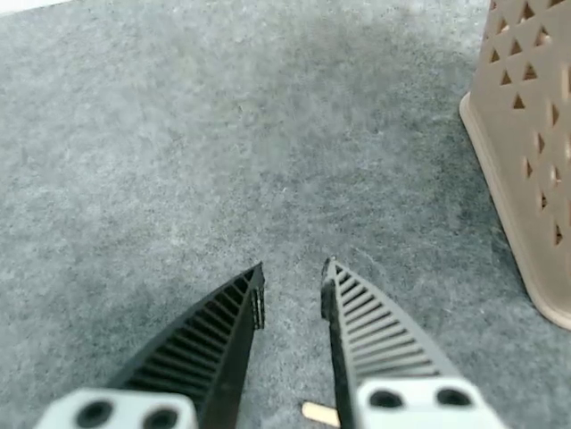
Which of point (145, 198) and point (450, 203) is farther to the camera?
point (145, 198)

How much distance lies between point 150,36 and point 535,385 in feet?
1.110

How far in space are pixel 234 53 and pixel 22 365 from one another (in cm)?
23.4

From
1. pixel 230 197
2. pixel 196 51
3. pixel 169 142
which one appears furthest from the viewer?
pixel 196 51

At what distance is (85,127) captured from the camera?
281 millimetres

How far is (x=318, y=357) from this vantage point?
17.1 centimetres

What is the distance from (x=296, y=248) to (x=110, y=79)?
20.9cm

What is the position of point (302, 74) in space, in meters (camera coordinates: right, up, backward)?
(0.013, 0.093, -0.270)

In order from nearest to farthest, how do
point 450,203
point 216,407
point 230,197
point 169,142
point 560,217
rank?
point 216,407 → point 560,217 → point 450,203 → point 230,197 → point 169,142

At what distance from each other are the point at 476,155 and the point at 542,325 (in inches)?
3.52

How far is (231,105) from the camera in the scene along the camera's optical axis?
0.874ft

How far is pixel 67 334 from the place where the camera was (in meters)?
0.200

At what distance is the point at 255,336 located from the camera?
18.2 cm

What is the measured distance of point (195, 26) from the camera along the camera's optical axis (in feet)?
1.058

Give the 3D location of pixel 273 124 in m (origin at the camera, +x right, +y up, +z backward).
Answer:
(-0.007, 0.056, -0.250)

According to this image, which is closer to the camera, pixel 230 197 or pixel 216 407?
pixel 216 407

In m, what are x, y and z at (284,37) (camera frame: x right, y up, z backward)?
(0.000, 0.129, -0.296)

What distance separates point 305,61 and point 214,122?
77 mm

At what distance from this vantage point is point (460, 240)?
0.187 m

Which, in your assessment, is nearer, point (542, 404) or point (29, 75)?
point (542, 404)

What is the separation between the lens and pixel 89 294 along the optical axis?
209 millimetres

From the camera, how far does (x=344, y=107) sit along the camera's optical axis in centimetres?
24.7

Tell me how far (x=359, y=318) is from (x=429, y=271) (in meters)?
0.095
